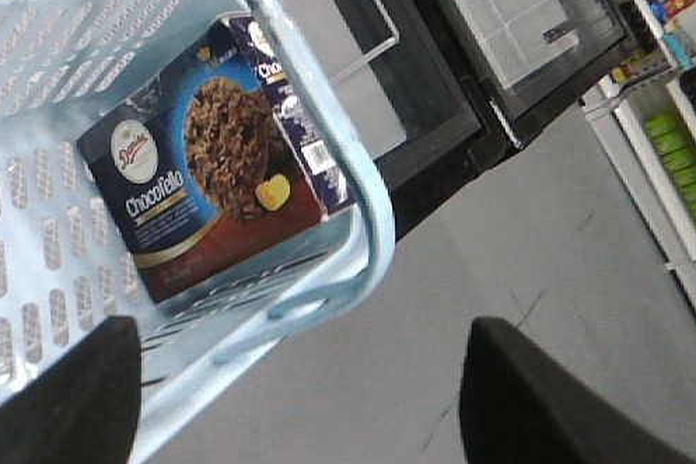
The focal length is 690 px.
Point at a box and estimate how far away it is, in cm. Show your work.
Location: (213, 167)
Endpoints: (164, 69), (255, 252)
Span in pixels = √((255 - 164)² + (252 - 69)²) = 204 px
Real span ≈ 11.9 cm
Distance from the camera = focal length · real span / span in pixels = 690 · 11.9 / 204 = 40.2 cm
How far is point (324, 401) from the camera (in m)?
1.632
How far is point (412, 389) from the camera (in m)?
1.864
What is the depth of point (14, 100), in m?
0.403
